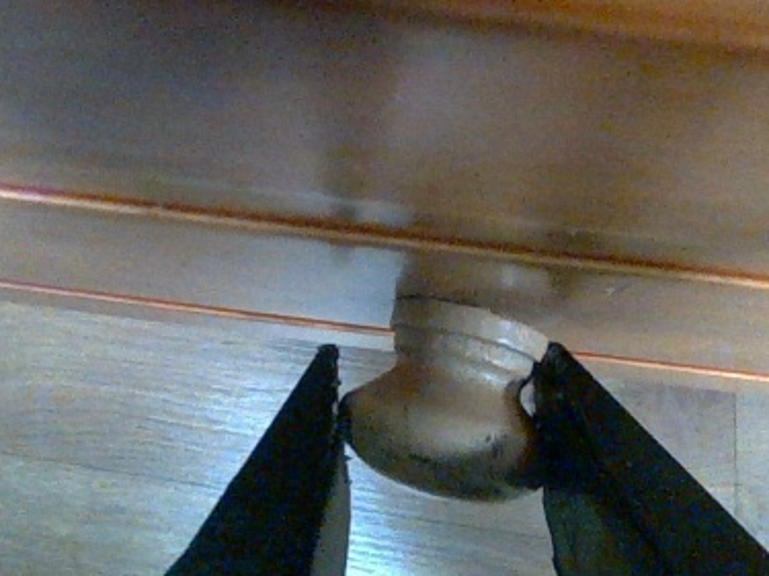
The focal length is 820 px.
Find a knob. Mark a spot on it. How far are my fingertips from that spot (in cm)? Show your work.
Where the fingertips would meet: pixel (419, 365), depth ≈ 10.0 cm
Knob: pixel (448, 404), depth ≈ 8.7 cm
Ahead = object depth - fingertip depth = 8.7 - 10.0 = -1.3 cm
Right of the fingertips ≈ 0.2 cm
Down from the fingertips ≈ 0.1 cm
Total distance = √(ahead² + right² + down²) = √((-1.3)² + 0.2² + 0.1²) = 1.3 cm
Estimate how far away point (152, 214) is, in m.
0.080
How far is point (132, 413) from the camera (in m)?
0.421
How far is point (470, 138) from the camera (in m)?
0.062
